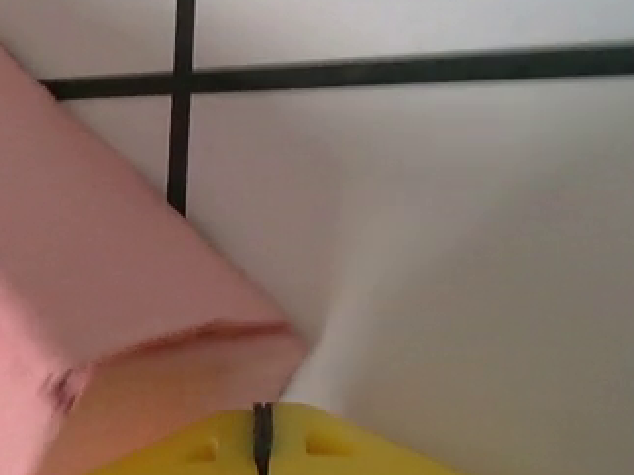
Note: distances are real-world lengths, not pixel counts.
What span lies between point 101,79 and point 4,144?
0.086 ft

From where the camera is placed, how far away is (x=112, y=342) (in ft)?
0.262

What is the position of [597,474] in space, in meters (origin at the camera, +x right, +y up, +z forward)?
(0.031, -0.026, 0.092)

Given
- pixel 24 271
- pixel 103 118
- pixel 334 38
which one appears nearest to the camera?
pixel 24 271

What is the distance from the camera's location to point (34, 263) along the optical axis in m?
0.086

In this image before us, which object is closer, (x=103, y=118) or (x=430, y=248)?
(x=430, y=248)

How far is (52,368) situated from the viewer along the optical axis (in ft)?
0.246

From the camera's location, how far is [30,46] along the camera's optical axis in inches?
5.39

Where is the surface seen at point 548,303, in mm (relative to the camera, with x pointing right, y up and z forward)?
(27, -7, 94)

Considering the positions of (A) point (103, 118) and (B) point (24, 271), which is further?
(A) point (103, 118)

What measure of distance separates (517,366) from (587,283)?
0.042ft

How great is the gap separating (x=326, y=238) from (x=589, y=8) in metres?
0.044

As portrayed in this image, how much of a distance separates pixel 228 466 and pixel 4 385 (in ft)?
0.080

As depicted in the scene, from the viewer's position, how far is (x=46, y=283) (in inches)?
3.28

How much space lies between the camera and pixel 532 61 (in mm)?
94

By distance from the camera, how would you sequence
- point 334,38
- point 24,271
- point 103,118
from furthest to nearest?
1. point 103,118
2. point 334,38
3. point 24,271

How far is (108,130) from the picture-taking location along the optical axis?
0.418ft

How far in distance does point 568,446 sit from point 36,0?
4.45 inches

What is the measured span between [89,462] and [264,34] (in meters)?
0.063

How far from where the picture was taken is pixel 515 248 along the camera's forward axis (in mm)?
95

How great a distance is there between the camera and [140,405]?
0.087 metres

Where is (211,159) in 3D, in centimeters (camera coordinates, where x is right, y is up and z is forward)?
(-1.6, 1.2, 11.7)

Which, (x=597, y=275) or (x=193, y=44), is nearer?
(x=597, y=275)
